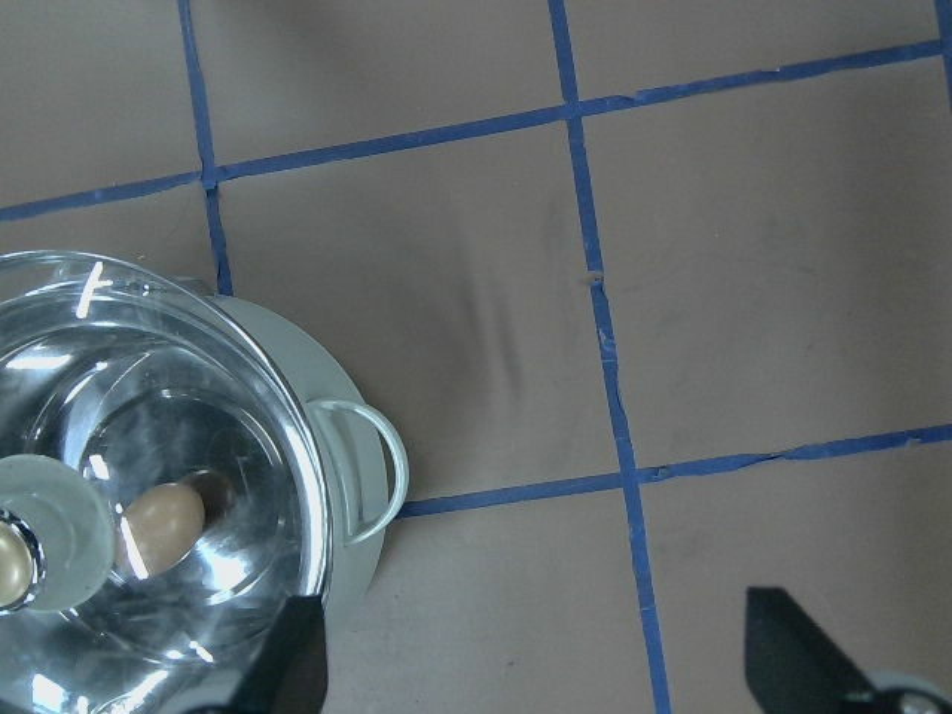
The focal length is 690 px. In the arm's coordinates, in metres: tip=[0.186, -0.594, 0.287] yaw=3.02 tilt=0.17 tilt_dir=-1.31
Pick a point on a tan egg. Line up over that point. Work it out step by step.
Tan egg: at (159, 527)
Going straight down, the gripper lands at: (530, 468)
Error right in the picture ≈ -0.205 m
Error up in the picture ≈ -0.020 m
Picture right, in the arm's axes = (cos(yaw), sin(yaw)) = (cos(3.02), sin(3.02)) = (-0.993, 0.121)
Picture up, in the arm's axes = (-sin(yaw), cos(yaw)) = (-0.121, -0.993)
Move = error right × picture right + error up × picture up = -0.205 × (-0.993, 0.121) + (-0.020) × (-0.121, -0.993) = (0.206, -0.005) m
Goal = tip + move = (0.186, -0.594) + (0.206, -0.005) = (0.392, -0.599) m
Distance to move = √(0.206² + (-0.005)²) = 0.206 m
Lined up to begin with (within 0.02 m)? 0.206 ≥ 0.02, so no
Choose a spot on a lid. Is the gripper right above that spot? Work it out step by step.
Lid: at (134, 386)
Going straight down, the gripper lands at: (530, 468)
Error right in the picture ≈ -0.231 m
Error up in the picture ≈ 0.058 m
Picture right, in the arm's axes = (cos(yaw), sin(yaw)) = (cos(3.02), sin(3.02)) = (-0.993, 0.121)
Picture up, in the arm's axes = (-sin(yaw), cos(yaw)) = (-0.121, -0.993)
Move = error right × picture right + error up × picture up = -0.231 × (-0.993, 0.121) + 0.058 × (-0.121, -0.993) = (0.222, -0.086) m
Goal = tip + move = (0.186, -0.594) + (0.222, -0.086) = (0.408, -0.680) m
Distance to move = √(0.222² + (-0.086)²) = 0.238 m
Lined up (within 0.02 m)? 0.238 ≥ 0.02, so no
